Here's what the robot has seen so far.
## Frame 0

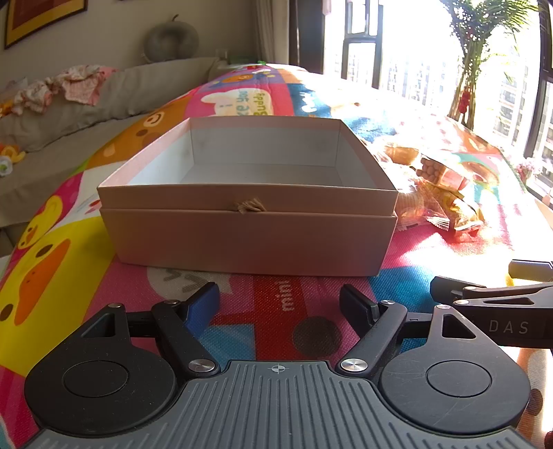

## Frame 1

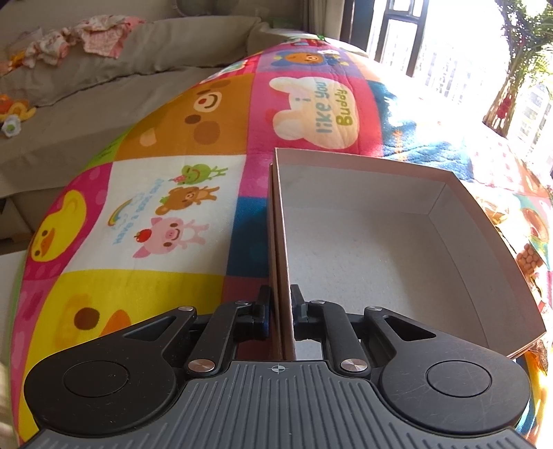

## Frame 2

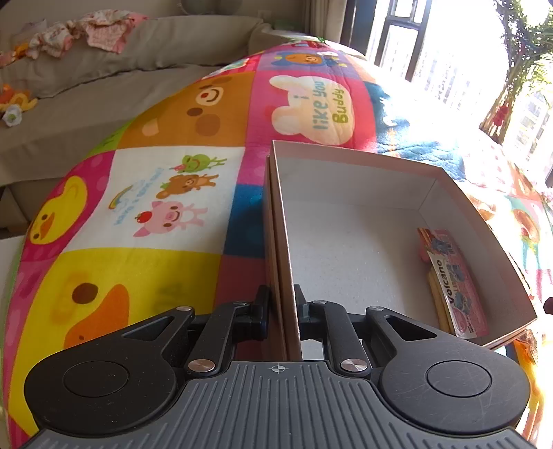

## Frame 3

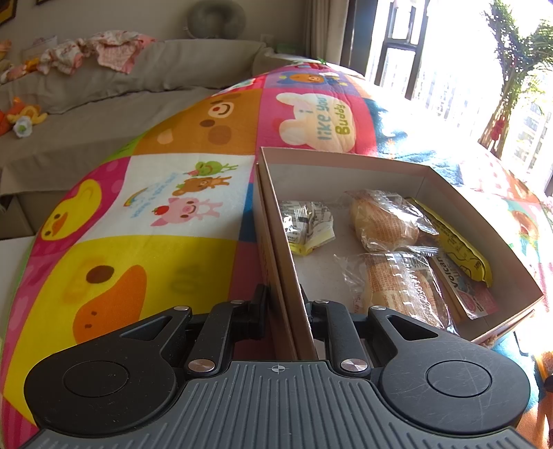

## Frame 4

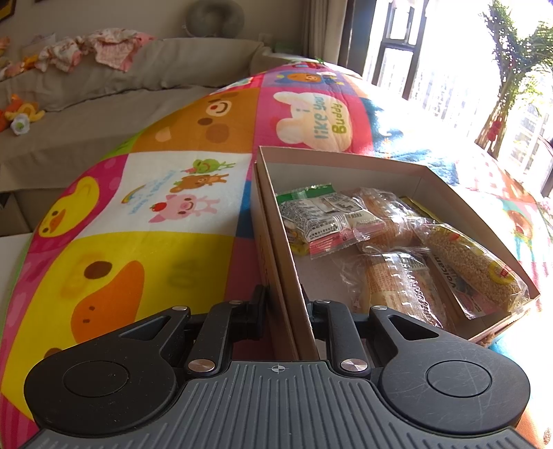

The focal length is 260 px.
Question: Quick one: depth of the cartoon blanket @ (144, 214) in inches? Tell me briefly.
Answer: It's about 9.6 inches away.

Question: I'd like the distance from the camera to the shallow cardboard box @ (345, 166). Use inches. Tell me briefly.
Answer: I'd say 9.5 inches.

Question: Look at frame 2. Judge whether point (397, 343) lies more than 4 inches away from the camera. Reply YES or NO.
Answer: NO

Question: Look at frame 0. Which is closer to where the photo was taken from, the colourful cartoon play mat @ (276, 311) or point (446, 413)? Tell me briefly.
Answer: Point (446, 413) is closest.

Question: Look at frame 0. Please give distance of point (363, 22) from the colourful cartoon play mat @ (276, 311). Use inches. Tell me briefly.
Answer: That's roughly 140.7 inches.

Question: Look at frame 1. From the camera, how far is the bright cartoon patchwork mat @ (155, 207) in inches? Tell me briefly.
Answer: It's 10.2 inches away.

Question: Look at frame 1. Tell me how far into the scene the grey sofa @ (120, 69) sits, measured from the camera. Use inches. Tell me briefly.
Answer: About 34.7 inches.

